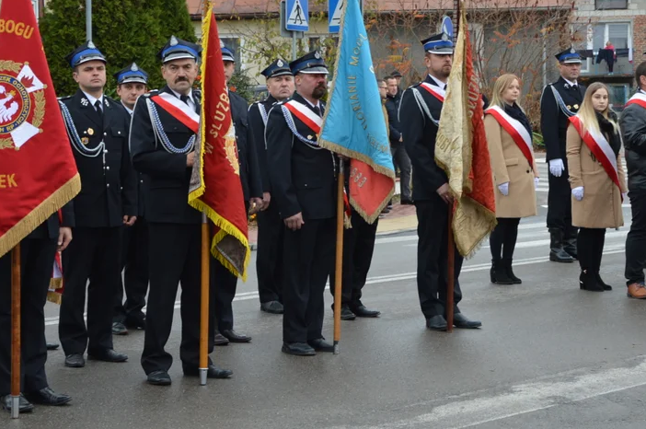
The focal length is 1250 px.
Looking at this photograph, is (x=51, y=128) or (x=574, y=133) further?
(x=574, y=133)

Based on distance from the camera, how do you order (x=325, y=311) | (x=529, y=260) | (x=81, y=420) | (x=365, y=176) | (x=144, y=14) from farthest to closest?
(x=144, y=14) > (x=529, y=260) > (x=325, y=311) > (x=365, y=176) > (x=81, y=420)

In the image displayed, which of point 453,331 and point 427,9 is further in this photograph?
point 427,9

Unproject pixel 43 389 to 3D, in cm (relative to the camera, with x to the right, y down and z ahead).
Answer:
(-163, 102, 731)

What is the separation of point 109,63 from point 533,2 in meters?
21.4

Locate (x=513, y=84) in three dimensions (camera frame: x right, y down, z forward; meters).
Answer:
(1.90, -1.29, 12.33)

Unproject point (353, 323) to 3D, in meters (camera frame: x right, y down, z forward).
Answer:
(0.25, 0.88, 10.05)

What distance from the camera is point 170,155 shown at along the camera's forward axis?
7900 mm

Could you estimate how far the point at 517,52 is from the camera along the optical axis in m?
34.9

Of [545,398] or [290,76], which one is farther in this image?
[290,76]

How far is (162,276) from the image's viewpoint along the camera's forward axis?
25.9 ft

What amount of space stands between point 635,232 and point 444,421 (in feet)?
15.6

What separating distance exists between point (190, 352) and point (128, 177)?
4.85 ft

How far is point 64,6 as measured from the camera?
66.7ft

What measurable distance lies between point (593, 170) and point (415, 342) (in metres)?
3.26

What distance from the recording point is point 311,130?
8.95 m

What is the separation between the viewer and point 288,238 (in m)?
8.86

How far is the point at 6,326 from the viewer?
7.36 m

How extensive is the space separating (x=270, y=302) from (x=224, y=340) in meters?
1.50

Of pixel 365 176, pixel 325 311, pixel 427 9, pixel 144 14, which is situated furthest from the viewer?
pixel 427 9

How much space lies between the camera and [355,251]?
10.6m

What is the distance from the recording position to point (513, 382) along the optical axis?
7.72 metres

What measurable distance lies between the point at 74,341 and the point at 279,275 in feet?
8.97
